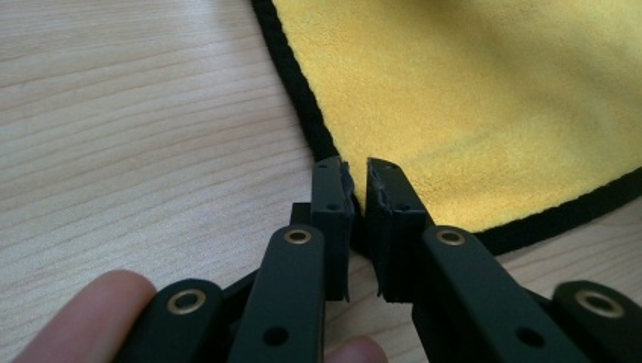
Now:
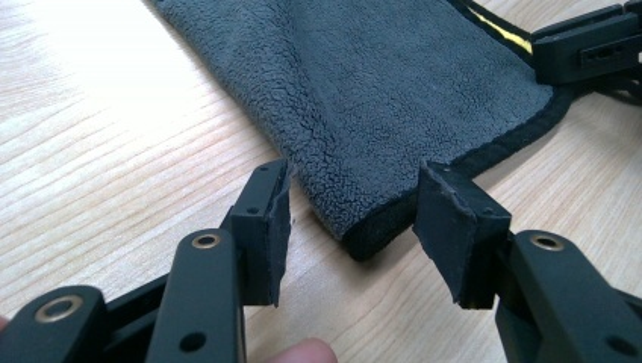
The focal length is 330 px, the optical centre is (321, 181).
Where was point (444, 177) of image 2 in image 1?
on the gripper
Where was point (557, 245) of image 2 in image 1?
on the gripper
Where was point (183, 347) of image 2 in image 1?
on the gripper
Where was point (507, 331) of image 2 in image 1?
on the gripper
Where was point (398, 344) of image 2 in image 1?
out of view
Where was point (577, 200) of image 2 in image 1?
out of view
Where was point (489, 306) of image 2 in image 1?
on the gripper
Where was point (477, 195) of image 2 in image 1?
on the gripper
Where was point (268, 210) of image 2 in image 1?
on the gripper
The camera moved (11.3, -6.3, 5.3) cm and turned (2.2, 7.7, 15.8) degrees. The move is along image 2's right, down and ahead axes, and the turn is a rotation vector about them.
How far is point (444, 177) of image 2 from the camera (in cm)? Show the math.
Match in image 1: it moves with the camera, so can't triangulate
Depth by eye ≈ 8.8 cm
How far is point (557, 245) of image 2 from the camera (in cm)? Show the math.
Match in image 1: it moves with the camera, so can't triangulate
Depth by eye ≈ 6.5 cm
